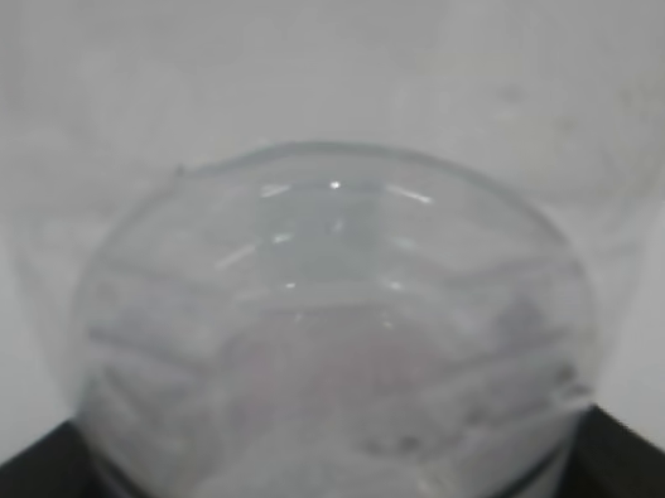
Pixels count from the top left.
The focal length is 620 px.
Which of point 538,8 and point 32,346 is at the greater distance from the camera?

point 538,8

Depth to point 630,296, please. In cm, please. Leave out the unit.

24.0

What depth would a depth sensor at the camera report for point 444,160? In cm, please. Leave out the unit.

32.5

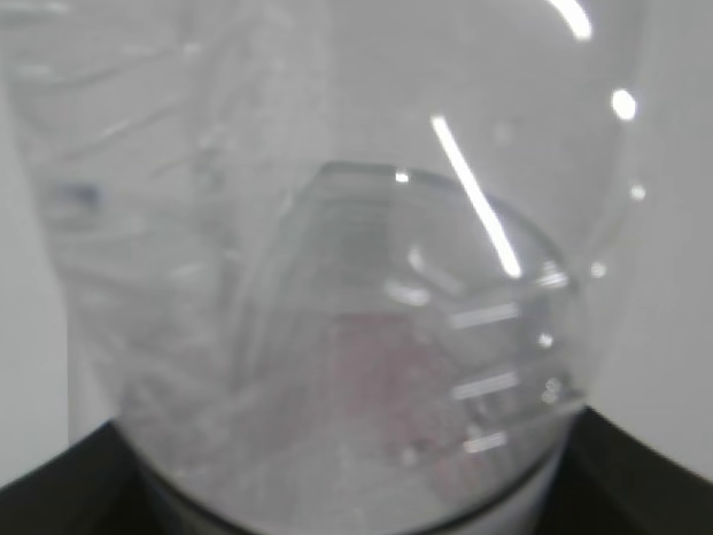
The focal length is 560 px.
Which of point 43,307 and point 675,288 is at the greater distance from the camera?

point 43,307

Depth to point 632,351, please. In cm, please. Leave out the unit.

31.2

What depth would a depth sensor at the camera report for point 681,37? In cm, please. Leave out the unit.

34.7

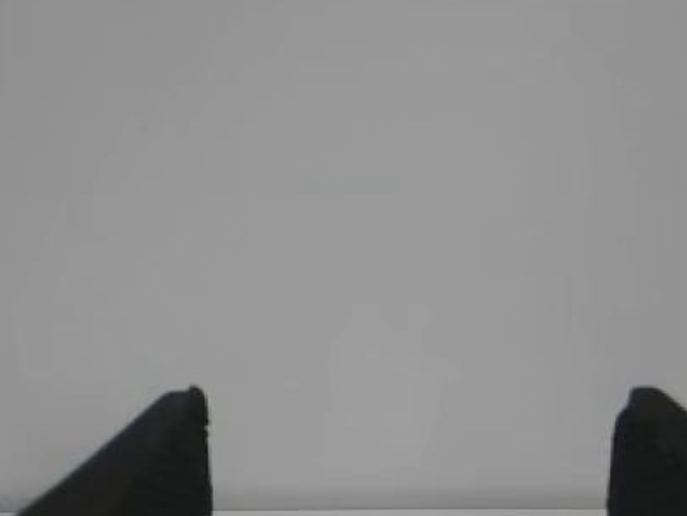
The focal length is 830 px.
Depth to point 242,57, please. In cm, please. Leave out the unit.

47.1

What depth would a depth sensor at the camera report for point 382,389? In cm, please. Leave out the unit.

59.4

